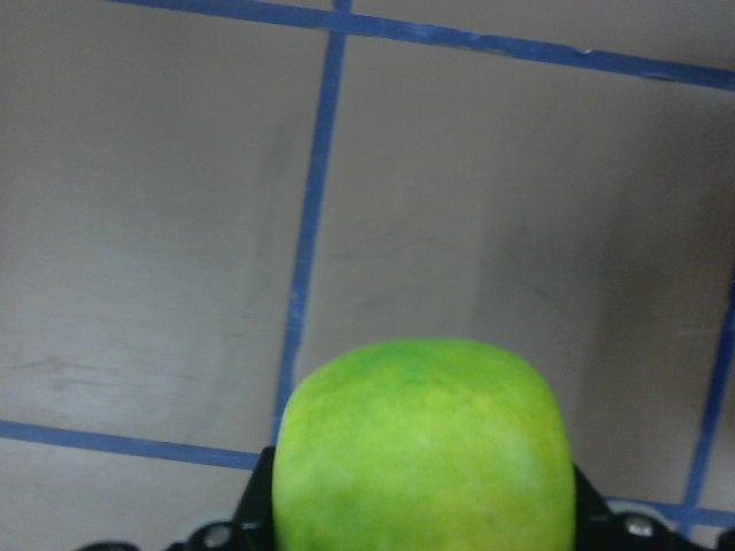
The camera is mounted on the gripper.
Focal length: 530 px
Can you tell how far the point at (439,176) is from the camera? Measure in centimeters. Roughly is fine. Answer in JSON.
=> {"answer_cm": 28}
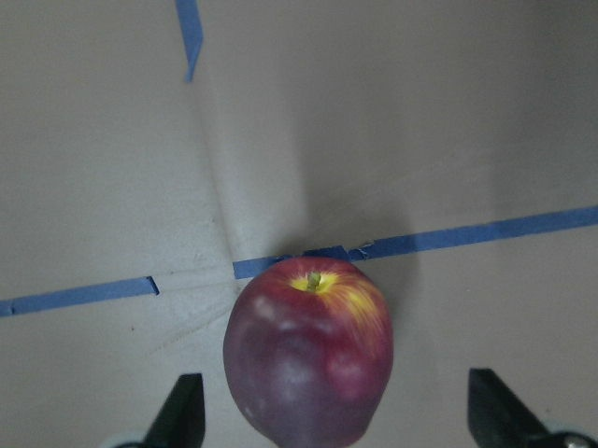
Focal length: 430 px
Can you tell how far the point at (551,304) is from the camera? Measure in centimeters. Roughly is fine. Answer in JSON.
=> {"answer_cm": 23}
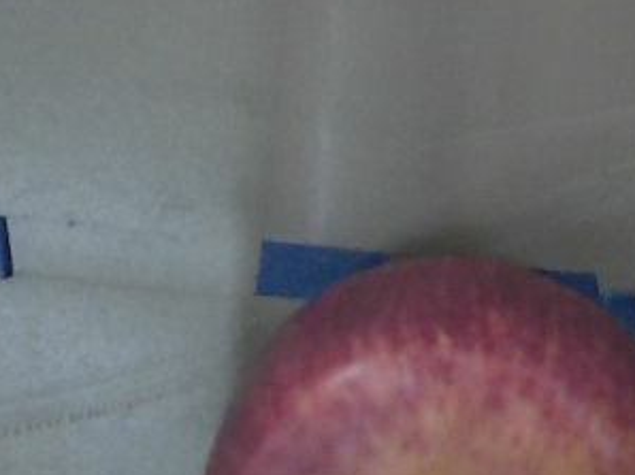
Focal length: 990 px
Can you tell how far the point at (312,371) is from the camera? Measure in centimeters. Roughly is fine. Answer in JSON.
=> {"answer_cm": 12}
